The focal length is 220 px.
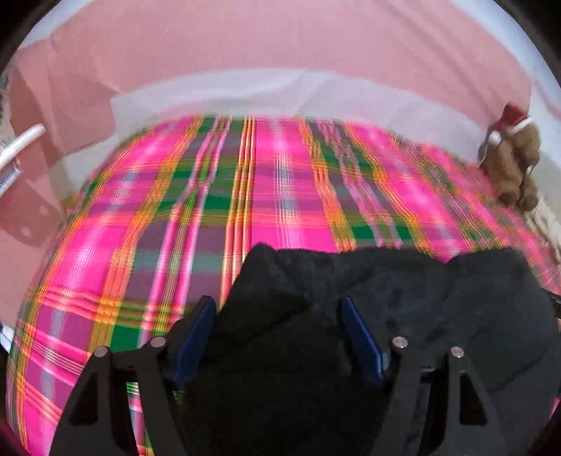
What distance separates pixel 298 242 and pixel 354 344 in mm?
176

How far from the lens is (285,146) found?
402mm

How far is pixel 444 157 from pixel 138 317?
86.8cm

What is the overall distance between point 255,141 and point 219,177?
0.469 ft

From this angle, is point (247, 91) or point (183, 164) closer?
point (183, 164)

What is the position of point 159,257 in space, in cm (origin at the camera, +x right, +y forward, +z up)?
(-13.1, 21.5, -1.8)

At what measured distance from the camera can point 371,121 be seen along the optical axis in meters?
0.539

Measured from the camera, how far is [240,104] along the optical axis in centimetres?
50.2

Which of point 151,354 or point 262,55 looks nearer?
point 151,354

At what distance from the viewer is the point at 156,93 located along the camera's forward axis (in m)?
0.441

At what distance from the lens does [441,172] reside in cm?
46.4

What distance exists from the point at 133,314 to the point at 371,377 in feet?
0.671

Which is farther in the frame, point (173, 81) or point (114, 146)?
point (114, 146)

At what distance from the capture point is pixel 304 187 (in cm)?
32.8

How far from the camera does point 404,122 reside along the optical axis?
52.8 centimetres

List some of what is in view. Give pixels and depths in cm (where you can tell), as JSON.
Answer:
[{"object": "brown teddy bear", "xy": [512, 165]}, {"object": "bed", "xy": [281, 196], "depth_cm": 30.6}, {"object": "white bar", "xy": [21, 147]}, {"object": "black garment", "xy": [403, 298]}, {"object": "pink wall", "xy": [281, 46]}]

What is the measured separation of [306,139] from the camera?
1.431ft

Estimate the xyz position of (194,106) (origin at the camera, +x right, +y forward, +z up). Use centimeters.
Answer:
(-23.3, 49.1, 38.1)
